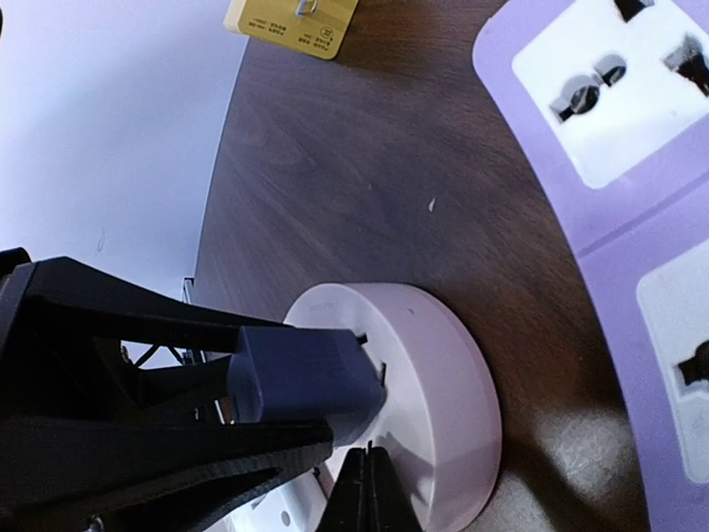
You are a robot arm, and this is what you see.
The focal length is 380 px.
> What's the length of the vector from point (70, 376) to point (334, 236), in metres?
Approx. 0.129 m
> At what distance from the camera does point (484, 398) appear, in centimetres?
Approx. 9.6 cm
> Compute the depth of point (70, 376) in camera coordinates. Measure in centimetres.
Approx. 8.8 cm
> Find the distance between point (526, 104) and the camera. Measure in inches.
Approx. 2.5 in
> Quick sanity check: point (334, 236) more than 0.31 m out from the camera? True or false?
False
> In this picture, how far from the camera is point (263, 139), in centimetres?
Approx. 28.0 cm
